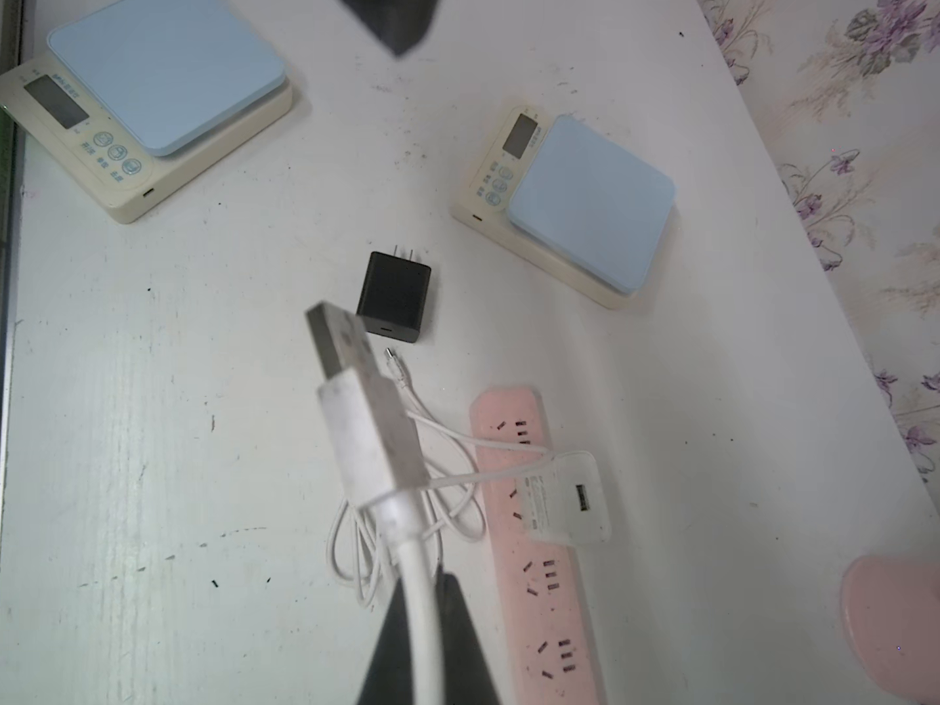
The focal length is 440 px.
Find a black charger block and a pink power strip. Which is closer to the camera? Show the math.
Black charger block: pixel (394, 296), depth ≈ 31.7 cm
Pink power strip: pixel (531, 570), depth ≈ 27.8 cm
Depths: 27.8 < 31.7
Closer to the camera: pink power strip
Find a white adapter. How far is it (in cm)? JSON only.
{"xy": [572, 499], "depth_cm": 23.8}
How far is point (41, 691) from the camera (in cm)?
23.7
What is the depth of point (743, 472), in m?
0.362
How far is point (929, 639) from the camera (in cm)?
29.1
